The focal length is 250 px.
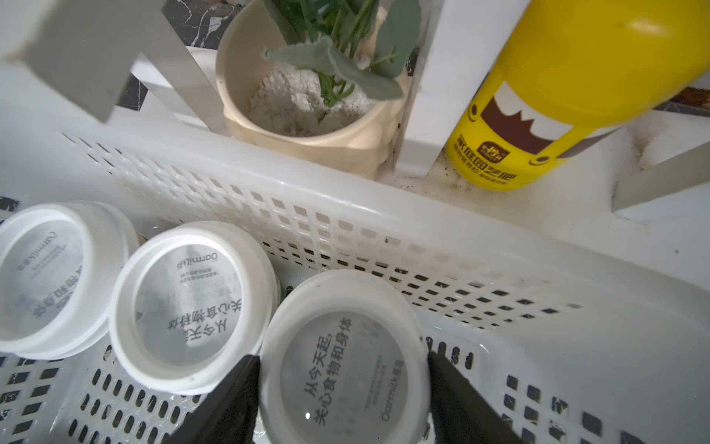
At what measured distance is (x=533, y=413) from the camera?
0.137m

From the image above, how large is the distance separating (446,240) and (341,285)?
0.043 meters

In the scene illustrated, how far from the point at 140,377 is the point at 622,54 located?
0.686 feet

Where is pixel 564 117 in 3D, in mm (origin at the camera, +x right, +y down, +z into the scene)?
(94, -43, 106)

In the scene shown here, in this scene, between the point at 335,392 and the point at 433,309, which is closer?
the point at 335,392

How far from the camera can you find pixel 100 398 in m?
0.175

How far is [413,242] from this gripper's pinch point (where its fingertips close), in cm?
5.2

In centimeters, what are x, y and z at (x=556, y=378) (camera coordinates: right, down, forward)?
(11.2, 7.5, 13.0)

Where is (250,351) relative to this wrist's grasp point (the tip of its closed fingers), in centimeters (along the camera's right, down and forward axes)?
(-4.1, 0.0, 1.2)

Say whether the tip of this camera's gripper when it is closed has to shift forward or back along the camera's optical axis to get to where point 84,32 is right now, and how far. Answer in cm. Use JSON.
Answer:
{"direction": "back", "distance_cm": 4.5}

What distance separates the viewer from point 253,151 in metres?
0.101

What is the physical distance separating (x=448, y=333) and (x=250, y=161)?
162mm

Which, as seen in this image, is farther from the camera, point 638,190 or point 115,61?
point 638,190

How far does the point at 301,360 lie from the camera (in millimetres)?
86

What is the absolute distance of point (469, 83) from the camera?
0.101m

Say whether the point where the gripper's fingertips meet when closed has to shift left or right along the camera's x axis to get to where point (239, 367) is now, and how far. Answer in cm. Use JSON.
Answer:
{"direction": "left", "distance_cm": 3.6}

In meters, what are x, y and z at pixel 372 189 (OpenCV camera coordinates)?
(0.011, -0.012, 0.096)

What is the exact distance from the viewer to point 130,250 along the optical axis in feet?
0.413

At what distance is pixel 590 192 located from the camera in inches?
7.04

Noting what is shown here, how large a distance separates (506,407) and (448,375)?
11.8 cm

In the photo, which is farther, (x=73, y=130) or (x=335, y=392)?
(x=73, y=130)

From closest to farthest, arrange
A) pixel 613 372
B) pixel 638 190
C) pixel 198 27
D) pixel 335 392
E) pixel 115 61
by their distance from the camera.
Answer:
pixel 115 61 → pixel 335 392 → pixel 613 372 → pixel 638 190 → pixel 198 27

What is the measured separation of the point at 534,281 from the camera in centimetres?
9.7

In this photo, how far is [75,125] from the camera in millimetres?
115

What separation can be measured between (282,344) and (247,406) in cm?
2.1

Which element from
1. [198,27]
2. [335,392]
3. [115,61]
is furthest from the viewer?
[198,27]
